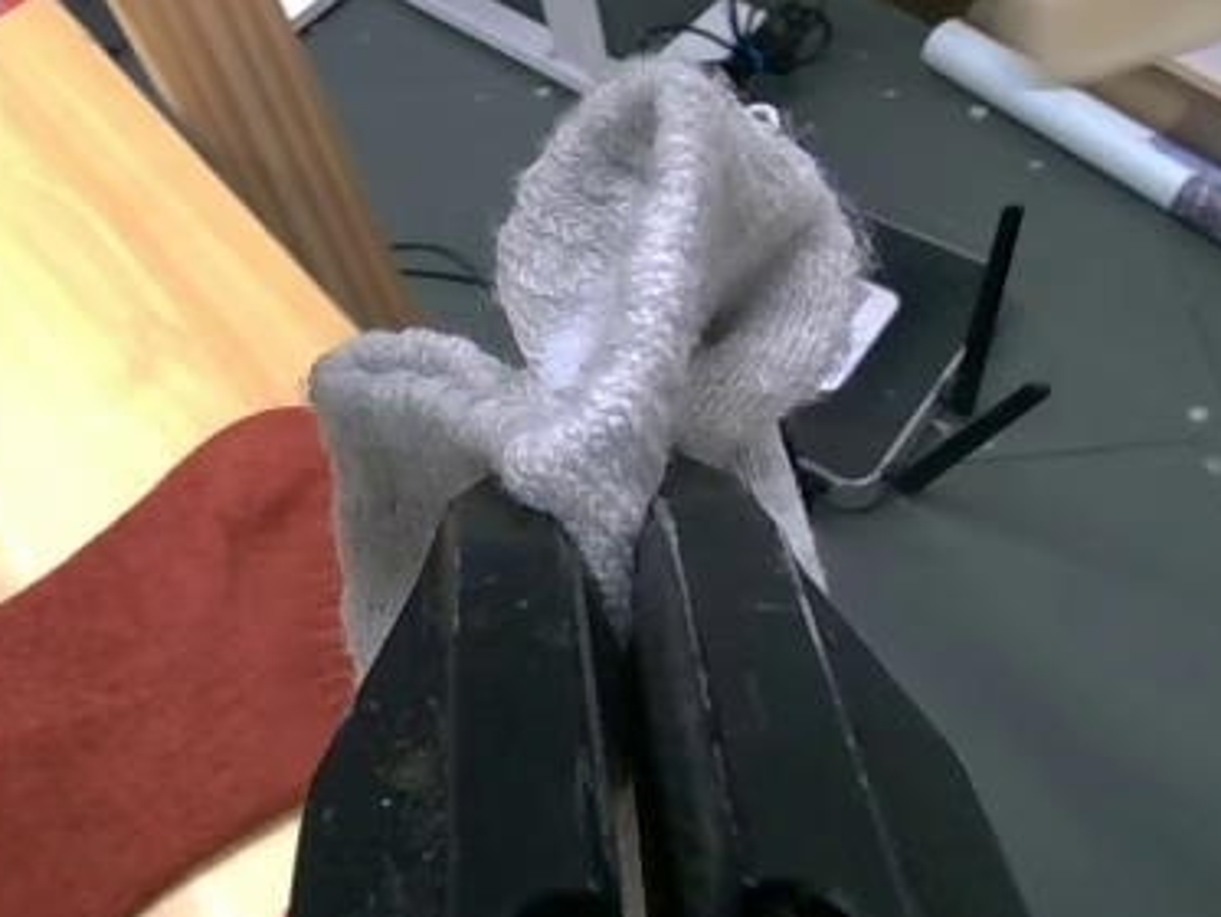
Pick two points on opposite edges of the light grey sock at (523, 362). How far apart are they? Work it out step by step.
Physical size ≈ 4.6 cm
Opposite edges: (312, 399), (860, 303)
Size in pixels = sqrt((860 - 312)^2 + (399 - 303)^2) = 556 px
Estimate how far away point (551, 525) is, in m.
0.082
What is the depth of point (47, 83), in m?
0.434
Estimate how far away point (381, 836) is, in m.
0.063
